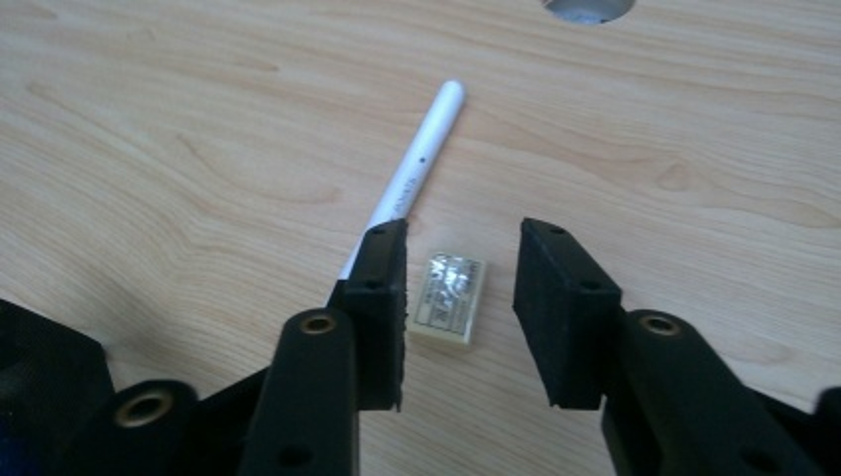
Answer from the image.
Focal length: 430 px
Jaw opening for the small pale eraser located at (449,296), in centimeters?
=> 2.0 centimeters.
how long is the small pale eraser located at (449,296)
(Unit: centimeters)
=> 3.0 centimeters.
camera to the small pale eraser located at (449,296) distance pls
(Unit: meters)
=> 0.151 meters.
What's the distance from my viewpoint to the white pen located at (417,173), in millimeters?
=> 180 millimeters.
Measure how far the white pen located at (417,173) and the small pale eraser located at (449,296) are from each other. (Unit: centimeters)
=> 5.7 centimeters.
